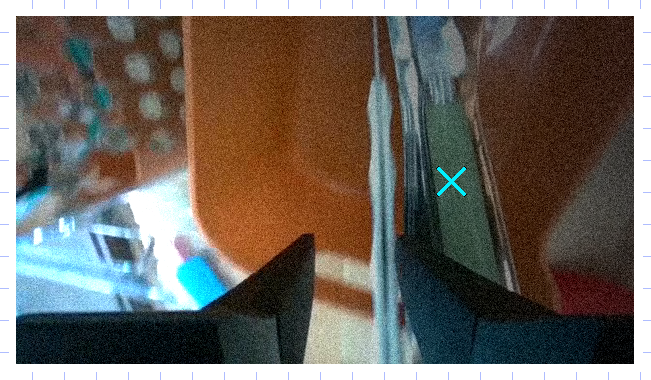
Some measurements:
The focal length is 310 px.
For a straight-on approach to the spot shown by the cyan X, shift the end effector 3 centimeters to the right and 2 centimeters up.
